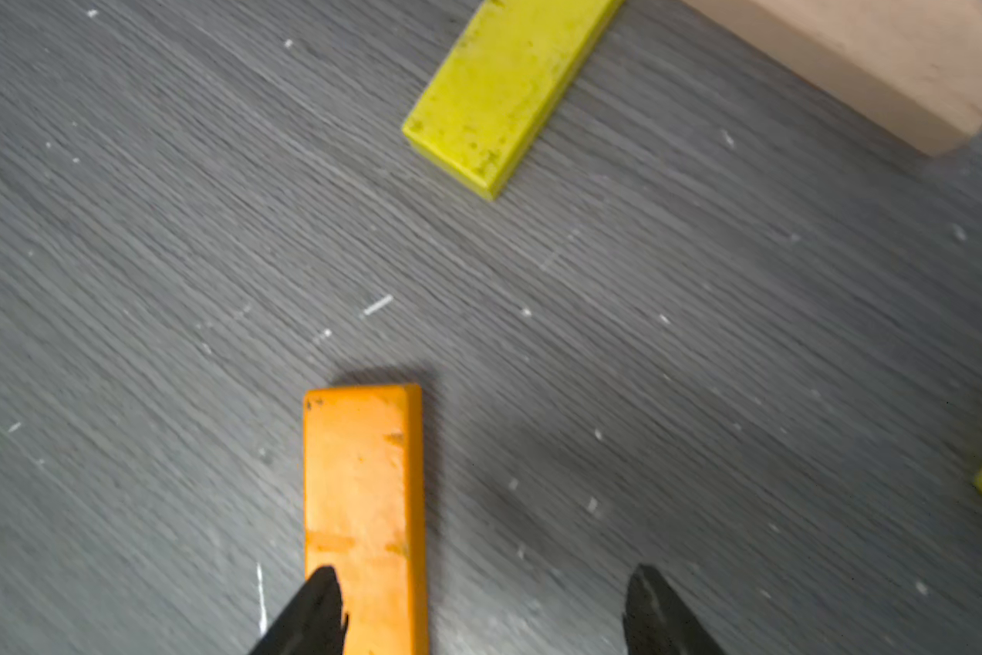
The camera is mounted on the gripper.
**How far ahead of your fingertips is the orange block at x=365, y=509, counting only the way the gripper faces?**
Looks like 2.7 cm.

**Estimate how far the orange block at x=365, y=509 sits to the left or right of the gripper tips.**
It comes to 3.2 cm left.

